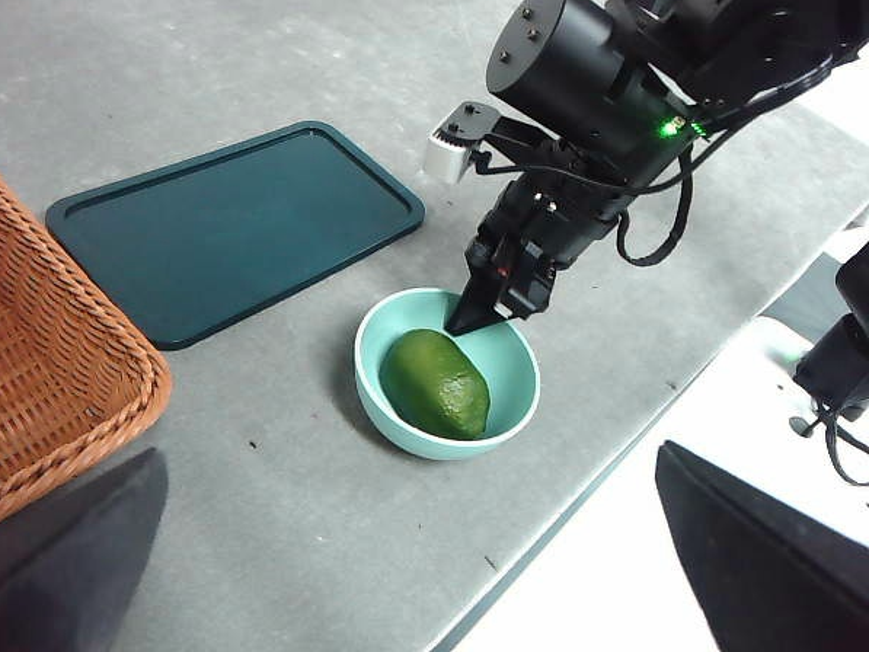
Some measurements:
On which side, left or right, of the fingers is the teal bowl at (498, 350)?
right
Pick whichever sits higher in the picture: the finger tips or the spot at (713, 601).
the finger tips
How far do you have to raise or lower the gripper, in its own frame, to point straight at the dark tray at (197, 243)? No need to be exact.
down 6cm
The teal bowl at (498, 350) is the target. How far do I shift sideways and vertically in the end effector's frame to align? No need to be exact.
right 6cm, down 12cm
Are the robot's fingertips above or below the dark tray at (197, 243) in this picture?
below
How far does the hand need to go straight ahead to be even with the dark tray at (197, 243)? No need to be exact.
~39cm
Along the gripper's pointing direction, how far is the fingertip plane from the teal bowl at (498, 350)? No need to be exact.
~31cm
